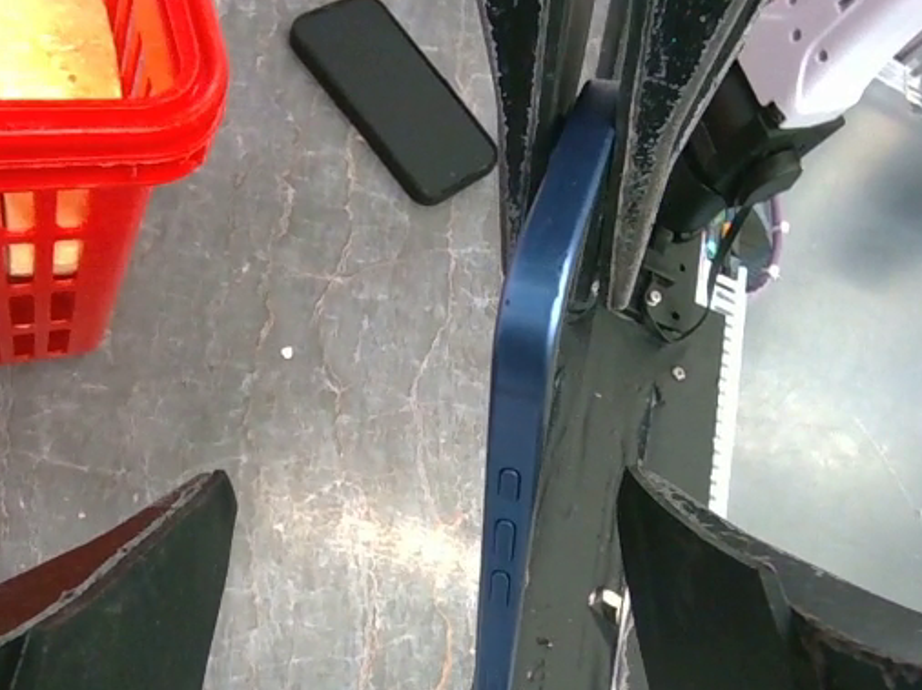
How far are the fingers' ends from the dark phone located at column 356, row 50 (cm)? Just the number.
44

